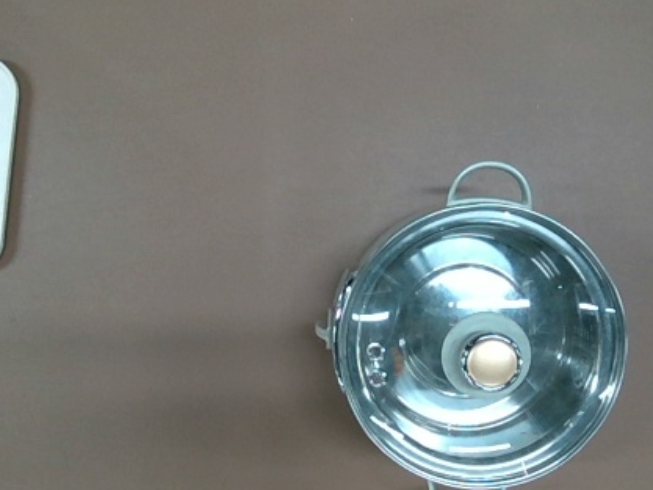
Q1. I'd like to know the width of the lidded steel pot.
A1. About 24.2 cm

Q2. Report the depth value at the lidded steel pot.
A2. About 45.7 cm

